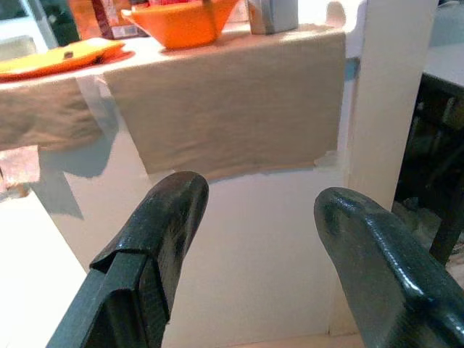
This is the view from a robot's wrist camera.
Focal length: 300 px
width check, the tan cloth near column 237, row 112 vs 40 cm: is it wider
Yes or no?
No.
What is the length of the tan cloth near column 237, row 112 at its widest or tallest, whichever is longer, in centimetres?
It's 32.5 cm long.
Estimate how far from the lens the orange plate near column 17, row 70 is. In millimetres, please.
The orange plate near column 17, row 70 sits about 450 mm away.
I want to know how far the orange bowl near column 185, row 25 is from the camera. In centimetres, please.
I'd say 43.1 cm.
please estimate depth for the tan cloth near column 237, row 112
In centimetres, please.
About 44.5 cm from the camera.
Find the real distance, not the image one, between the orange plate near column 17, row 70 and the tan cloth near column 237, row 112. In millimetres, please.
343 mm or so.
